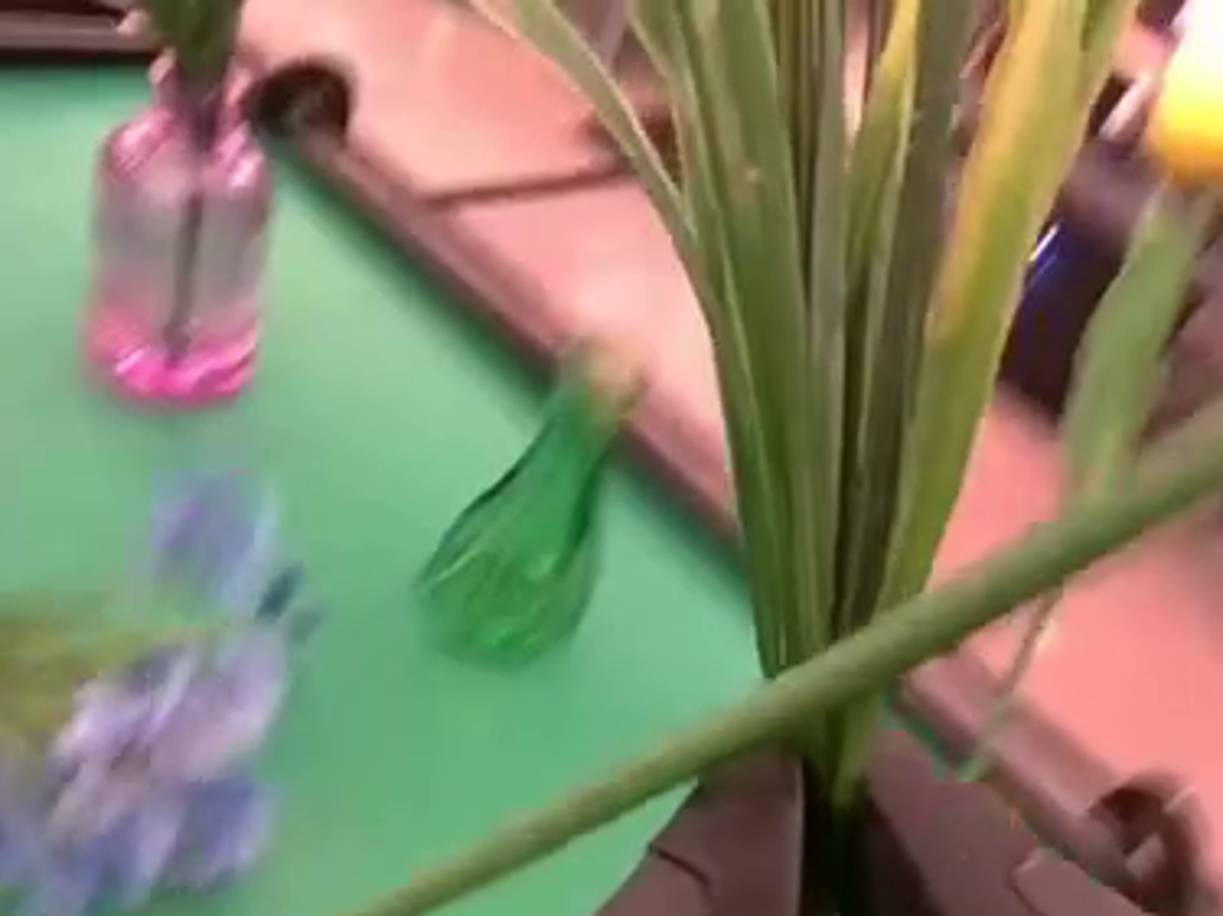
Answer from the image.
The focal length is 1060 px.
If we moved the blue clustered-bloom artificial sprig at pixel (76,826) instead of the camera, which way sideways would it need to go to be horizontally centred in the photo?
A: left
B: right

B

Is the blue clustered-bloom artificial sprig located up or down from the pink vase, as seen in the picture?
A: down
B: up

A

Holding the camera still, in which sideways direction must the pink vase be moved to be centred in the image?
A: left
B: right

B

